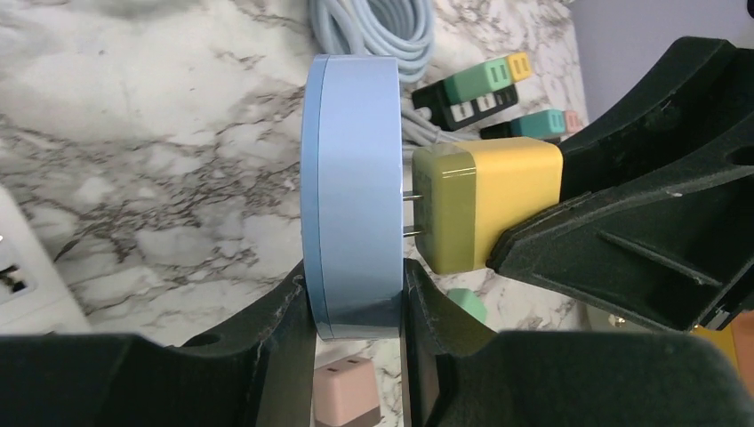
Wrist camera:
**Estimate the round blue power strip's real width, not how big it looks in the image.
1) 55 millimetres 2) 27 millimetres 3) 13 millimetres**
2) 27 millimetres

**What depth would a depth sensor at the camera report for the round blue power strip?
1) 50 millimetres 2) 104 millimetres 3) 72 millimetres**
2) 104 millimetres

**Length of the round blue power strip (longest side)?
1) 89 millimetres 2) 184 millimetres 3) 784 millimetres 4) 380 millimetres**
1) 89 millimetres

